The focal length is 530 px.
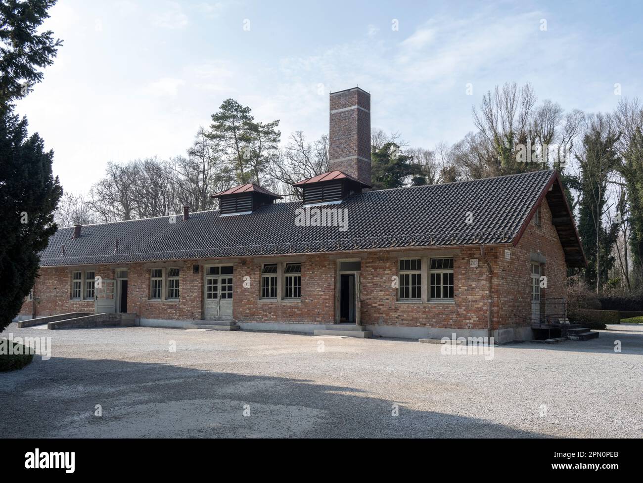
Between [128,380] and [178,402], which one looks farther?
[128,380]

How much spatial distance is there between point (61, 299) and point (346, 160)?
16257 millimetres

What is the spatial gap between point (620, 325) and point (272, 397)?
92.6 ft

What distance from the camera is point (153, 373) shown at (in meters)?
10.1

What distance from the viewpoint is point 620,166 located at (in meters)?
37.8

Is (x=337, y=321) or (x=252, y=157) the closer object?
(x=337, y=321)

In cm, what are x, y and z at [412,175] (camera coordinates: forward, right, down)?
(4006, 690, -501)

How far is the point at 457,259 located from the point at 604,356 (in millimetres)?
5058

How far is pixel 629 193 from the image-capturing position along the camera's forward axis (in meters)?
37.2

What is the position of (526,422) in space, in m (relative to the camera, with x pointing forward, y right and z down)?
(6.35, 2.46, 2.17)

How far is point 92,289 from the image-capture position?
26.6 m

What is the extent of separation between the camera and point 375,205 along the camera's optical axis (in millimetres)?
21297

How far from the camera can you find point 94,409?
7.03 meters

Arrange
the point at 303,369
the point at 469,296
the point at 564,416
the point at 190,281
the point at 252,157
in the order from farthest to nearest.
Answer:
1. the point at 252,157
2. the point at 190,281
3. the point at 469,296
4. the point at 303,369
5. the point at 564,416

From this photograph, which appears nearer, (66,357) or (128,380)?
(128,380)

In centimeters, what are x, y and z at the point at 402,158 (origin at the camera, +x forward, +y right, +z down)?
(3938, 604, -613)

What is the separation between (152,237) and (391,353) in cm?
1713

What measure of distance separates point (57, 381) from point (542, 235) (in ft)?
55.3

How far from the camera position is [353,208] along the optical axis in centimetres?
2164

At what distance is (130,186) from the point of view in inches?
1766

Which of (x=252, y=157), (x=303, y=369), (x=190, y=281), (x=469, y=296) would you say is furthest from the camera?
(x=252, y=157)
